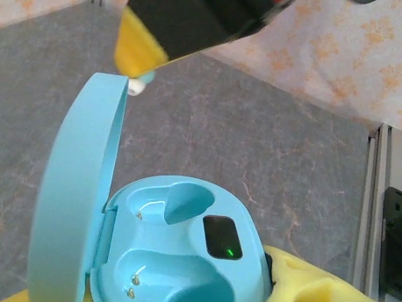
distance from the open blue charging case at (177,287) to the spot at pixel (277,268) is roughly 0.022 m
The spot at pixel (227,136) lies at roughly 0.566 m from the camera.
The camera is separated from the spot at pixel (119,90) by 0.075 m.
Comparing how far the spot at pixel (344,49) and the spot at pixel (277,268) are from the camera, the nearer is the spot at pixel (277,268).
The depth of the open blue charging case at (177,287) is 0.076 m.
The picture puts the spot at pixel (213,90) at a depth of 0.661 m.
